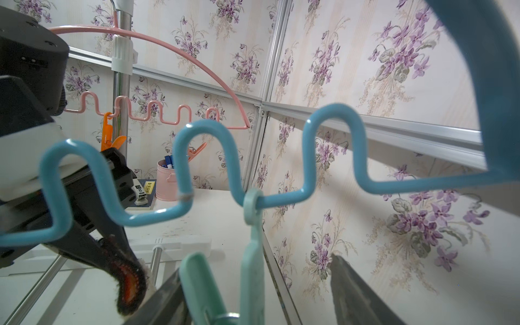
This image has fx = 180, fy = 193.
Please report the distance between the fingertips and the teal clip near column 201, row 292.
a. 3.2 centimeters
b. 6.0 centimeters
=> a. 3.2 centimeters
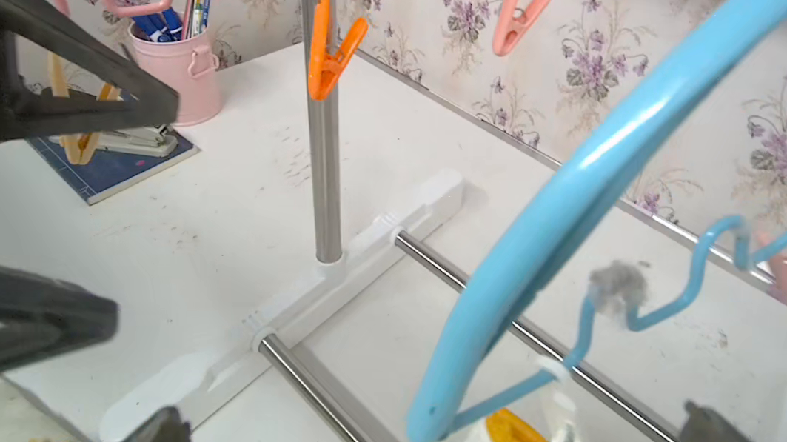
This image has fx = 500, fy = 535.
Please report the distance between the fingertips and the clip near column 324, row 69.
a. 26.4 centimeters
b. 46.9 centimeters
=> a. 26.4 centimeters
